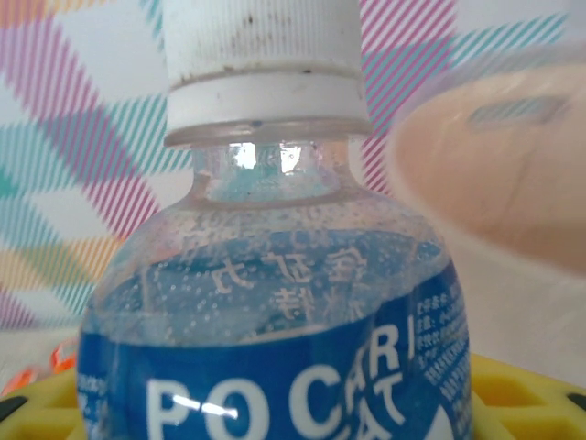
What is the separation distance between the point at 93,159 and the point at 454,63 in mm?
401

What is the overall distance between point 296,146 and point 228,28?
0.96 inches

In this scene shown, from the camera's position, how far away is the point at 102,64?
1.148 feet

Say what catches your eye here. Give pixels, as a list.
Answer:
- blue-label bottle [275,339]

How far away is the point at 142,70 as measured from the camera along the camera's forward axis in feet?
1.149

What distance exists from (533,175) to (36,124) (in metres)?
0.556

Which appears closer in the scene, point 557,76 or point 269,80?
point 269,80

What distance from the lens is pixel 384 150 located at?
1.278 feet

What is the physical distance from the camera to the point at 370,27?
0.313m

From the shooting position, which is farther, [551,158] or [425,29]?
[551,158]

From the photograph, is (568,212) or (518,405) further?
(568,212)

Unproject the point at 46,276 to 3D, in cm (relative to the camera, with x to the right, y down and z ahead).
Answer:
(-38.9, 8.8, 57.2)

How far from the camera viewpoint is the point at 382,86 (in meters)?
0.345

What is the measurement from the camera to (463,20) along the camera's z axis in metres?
0.304

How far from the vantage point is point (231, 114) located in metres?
0.068

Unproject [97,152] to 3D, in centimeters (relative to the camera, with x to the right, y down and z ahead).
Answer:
(-22.3, -8.0, 41.6)

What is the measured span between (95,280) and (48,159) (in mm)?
223

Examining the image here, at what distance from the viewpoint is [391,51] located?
32.4 cm
